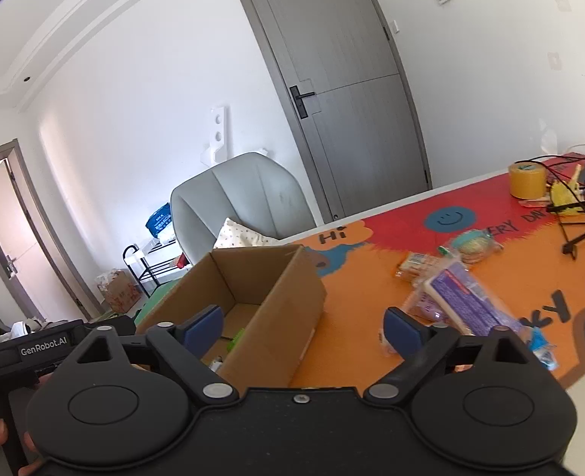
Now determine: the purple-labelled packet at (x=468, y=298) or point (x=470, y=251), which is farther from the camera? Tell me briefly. Depth comparison of the purple-labelled packet at (x=468, y=298) and point (x=470, y=251): the farther is point (x=470, y=251).
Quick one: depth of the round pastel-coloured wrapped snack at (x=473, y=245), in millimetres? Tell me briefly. The z-distance from the camera to the round pastel-coloured wrapped snack at (x=473, y=245) is 315mm.
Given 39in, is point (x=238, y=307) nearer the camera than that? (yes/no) yes
